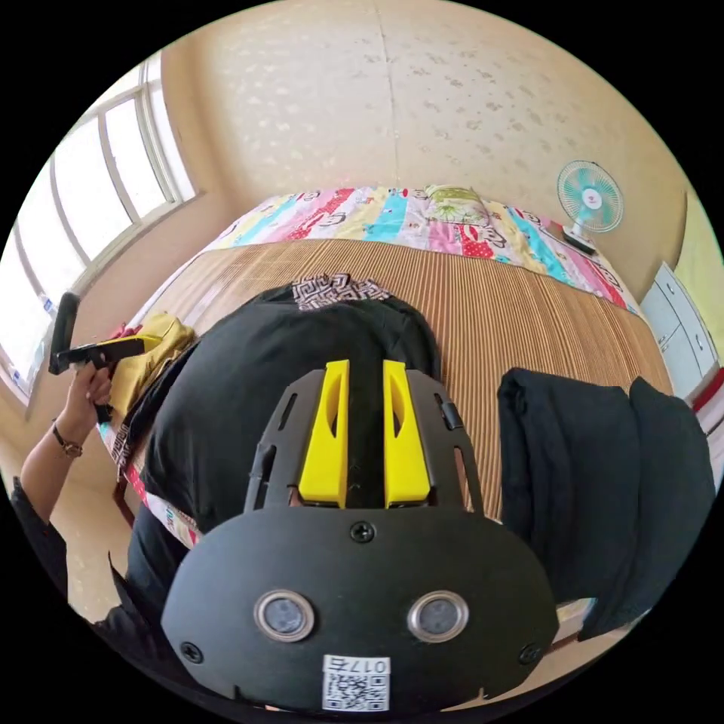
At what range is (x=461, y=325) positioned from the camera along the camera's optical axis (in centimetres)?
45.2

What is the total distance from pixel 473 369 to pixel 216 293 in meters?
0.832

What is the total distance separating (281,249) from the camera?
743 mm

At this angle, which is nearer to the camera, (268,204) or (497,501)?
(497,501)

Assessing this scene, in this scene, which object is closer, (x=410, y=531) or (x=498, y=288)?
(x=410, y=531)

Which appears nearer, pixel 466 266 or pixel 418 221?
pixel 466 266

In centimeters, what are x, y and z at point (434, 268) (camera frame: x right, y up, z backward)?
(23.0, 30.7, -58.6)

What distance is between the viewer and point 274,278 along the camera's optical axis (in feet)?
2.043

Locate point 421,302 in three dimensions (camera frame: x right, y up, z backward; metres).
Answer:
(0.156, 0.166, -0.506)

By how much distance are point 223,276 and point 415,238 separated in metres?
0.771

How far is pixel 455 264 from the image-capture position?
59.1cm

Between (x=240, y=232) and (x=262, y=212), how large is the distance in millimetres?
346

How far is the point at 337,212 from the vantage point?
3.035 ft

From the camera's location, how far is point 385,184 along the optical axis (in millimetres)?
1158

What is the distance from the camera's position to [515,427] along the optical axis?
0.945 feet

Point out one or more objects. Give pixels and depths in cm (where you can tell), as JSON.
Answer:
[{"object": "window", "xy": [75, 211]}, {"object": "striped quilt", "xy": [392, 215], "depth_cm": 85.5}, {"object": "small fan", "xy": [590, 197]}]

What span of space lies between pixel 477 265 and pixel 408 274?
0.249 meters

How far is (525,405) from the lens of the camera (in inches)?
11.33
